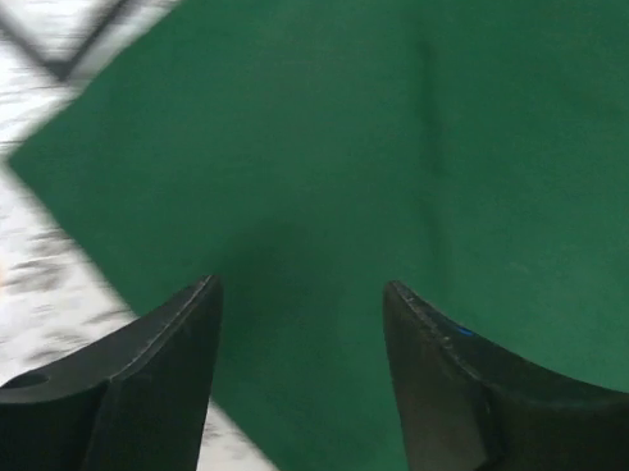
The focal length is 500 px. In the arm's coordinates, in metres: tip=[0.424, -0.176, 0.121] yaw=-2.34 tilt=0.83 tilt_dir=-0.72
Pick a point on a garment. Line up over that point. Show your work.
Garment: pixel (461, 108)
Spot straight below the gripper: (313, 256)
Gap right in the picture ≈ 0.068 m
Gap up in the picture ≈ 0.069 m
Picture right, in the arm's axes = (cos(yaw), sin(yaw)) = (cos(-2.34), sin(-2.34)) = (-0.696, -0.718)
Picture up, in the arm's axes = (-sin(yaw), cos(yaw)) = (0.718, -0.696)
Move = gap right × picture right + gap up × picture up = 0.068 × (-0.696, -0.718) + 0.069 × (0.718, -0.696) = (0.002, -0.097) m
Target = tip + move = (0.424, -0.176) + (0.002, -0.097) = (0.426, -0.273) m
Distance to move = √(0.002² + (-0.097)²) = 0.097 m
Lined up before moving (within 0.02 m)? 0.097 ≥ 0.02, so no
